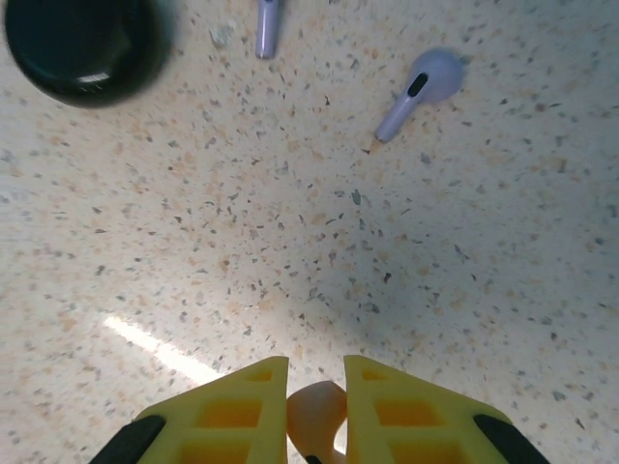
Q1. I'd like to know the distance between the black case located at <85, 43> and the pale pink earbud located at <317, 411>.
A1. 5.0 in.

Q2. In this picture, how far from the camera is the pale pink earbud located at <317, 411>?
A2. 3.6 in.

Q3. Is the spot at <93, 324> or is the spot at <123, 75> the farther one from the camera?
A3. The spot at <93, 324>.

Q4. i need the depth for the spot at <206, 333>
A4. 5.4 in.

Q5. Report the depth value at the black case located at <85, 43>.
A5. 4.5 in.

